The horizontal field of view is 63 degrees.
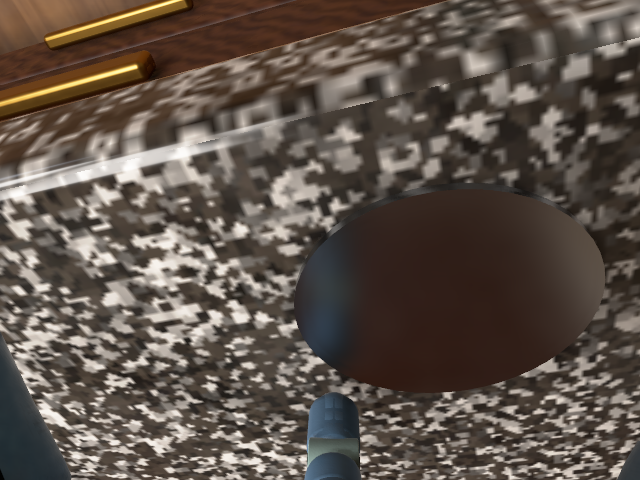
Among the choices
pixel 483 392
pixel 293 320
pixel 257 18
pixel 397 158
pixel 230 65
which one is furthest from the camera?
pixel 257 18

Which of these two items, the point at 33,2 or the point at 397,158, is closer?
the point at 397,158

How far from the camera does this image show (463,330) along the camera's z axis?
180 mm

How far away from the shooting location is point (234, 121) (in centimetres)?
13.6

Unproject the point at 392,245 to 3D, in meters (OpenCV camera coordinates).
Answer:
(0.021, 0.002, 0.154)

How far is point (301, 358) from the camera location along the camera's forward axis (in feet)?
0.651

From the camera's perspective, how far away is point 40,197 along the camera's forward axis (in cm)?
15.0

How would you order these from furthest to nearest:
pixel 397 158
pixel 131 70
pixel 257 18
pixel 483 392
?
pixel 257 18 → pixel 131 70 → pixel 483 392 → pixel 397 158

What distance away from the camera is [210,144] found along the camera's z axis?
13.8 cm

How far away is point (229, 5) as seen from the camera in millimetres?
714

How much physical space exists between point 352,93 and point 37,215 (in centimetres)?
9.9

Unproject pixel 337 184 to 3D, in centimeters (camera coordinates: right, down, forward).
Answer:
(0.5, -1.5, 14.4)

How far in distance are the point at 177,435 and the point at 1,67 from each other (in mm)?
798

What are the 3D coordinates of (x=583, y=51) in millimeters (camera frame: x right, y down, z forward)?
(60, -43, 119)

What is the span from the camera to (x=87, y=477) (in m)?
0.274

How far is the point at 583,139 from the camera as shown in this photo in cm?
13.2

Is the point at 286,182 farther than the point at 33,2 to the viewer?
No

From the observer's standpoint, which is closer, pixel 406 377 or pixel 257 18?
pixel 406 377

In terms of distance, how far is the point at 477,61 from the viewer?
0.405 ft

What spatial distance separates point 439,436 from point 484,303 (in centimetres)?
9.4

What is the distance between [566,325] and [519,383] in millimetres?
40

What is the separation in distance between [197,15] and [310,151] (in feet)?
2.207

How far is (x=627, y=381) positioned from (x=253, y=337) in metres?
0.146
